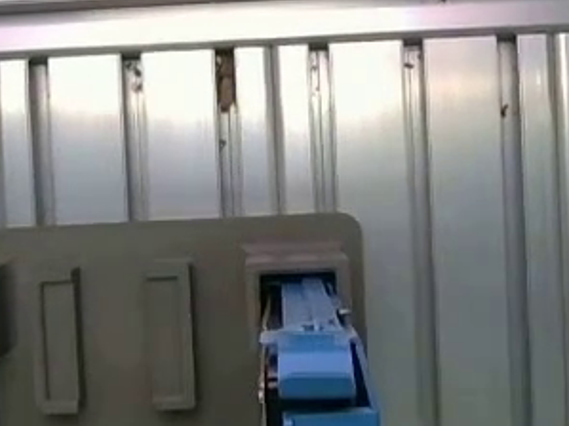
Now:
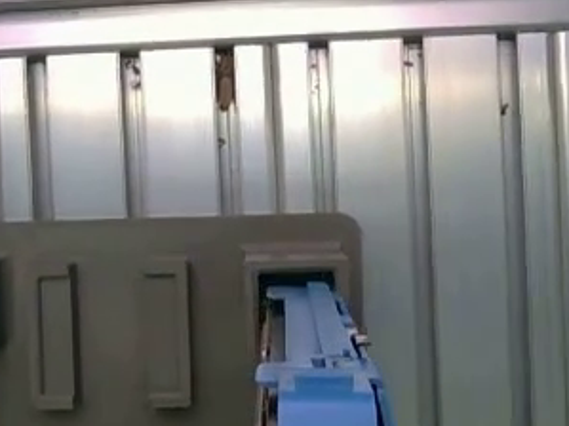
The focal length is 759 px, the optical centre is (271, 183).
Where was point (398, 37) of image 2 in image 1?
[398, 38]
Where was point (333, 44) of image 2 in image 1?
[334, 46]
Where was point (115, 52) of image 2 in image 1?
[116, 54]
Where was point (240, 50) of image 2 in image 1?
[241, 52]
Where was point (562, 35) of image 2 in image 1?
[562, 36]
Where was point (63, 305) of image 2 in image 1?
[65, 307]
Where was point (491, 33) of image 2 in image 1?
[492, 35]
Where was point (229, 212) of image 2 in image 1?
[230, 213]
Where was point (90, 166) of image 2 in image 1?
[92, 169]
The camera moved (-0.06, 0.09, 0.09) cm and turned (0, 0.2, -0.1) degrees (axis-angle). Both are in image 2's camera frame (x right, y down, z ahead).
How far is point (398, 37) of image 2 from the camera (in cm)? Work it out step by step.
Same point in image 1: (398, 38)
Lens distortion: small
With the camera's turn undone = (398, 38) rotated by (0, -0.2, 0.1) degrees = (396, 38)
Shift in x = 396 - 398 = -2 px, too small to triangulate
Depth by eye ≈ 31.9 cm
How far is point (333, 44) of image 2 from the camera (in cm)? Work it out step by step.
Same point in image 1: (334, 46)
Lens distortion: small
With the camera's turn undone = (334, 46) rotated by (0, -0.2, 0.1) degrees = (332, 46)
Shift in y = 46 - 44 = 2 px, too small to triangulate
Depth by eye ≈ 31.8 cm
